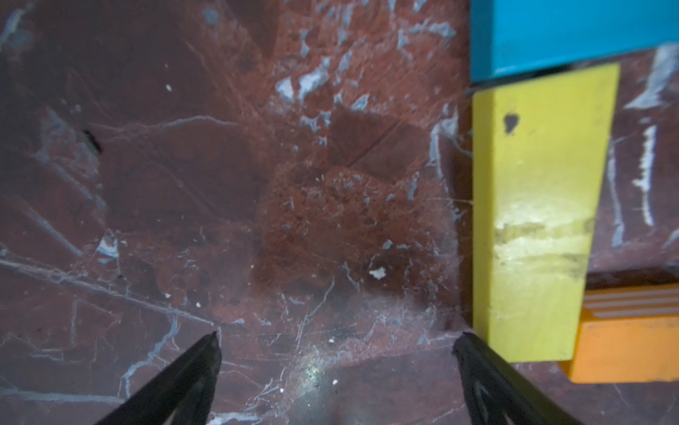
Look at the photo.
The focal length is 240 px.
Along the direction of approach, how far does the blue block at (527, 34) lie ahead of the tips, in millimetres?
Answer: 6mm
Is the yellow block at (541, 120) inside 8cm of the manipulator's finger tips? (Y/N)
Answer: N
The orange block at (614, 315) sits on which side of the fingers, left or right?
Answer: Right
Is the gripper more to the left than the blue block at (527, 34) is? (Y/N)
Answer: Y
